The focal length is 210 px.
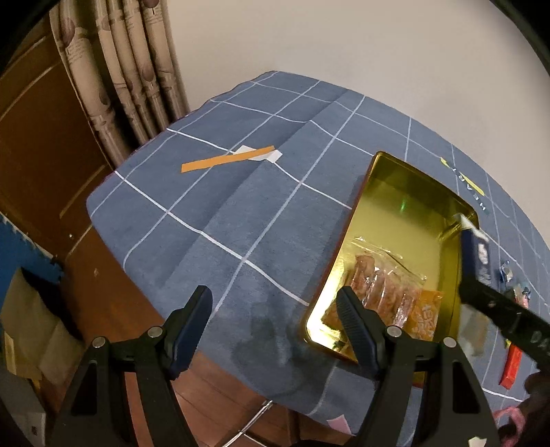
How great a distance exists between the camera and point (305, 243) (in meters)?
0.219

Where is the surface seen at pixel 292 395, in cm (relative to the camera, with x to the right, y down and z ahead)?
(1.5, 14.2, 14.6)

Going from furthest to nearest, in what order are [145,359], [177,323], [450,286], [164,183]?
1. [164,183]
2. [450,286]
3. [177,323]
4. [145,359]

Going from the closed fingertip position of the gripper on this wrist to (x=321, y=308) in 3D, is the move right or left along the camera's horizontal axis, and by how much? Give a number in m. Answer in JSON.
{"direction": "right", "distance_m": 0.041}

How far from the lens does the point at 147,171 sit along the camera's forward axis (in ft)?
0.895

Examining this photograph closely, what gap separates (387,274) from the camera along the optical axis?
163 millimetres

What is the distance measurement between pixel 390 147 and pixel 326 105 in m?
0.163

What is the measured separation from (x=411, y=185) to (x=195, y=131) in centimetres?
35.2

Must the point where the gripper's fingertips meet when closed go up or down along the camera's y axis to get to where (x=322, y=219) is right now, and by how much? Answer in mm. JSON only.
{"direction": "up", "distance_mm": 51}

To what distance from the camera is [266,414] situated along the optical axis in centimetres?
49.9

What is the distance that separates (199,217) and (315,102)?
1.117 ft

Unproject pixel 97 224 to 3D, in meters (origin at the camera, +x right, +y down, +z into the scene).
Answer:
(-0.257, -0.014, 0.227)

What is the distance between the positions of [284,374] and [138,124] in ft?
3.090

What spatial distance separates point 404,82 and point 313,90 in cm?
22.6

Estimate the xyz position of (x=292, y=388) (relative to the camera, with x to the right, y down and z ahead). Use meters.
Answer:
(0.016, 0.136, 0.149)

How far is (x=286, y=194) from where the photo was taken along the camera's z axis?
247 millimetres

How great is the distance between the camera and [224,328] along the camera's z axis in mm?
174

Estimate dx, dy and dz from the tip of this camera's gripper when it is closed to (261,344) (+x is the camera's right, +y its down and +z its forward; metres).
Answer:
(-0.012, 0.062, 0.038)

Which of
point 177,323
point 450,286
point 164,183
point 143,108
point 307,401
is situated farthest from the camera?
point 143,108

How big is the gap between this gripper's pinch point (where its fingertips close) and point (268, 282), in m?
0.064

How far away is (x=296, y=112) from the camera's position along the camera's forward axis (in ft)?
1.153

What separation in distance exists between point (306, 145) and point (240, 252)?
18.9cm

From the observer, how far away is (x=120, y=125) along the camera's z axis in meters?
0.613

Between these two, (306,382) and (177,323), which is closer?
(177,323)

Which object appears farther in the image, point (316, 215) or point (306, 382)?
point (316, 215)

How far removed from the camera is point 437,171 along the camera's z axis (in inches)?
11.56

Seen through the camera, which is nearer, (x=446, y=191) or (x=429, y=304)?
(x=429, y=304)
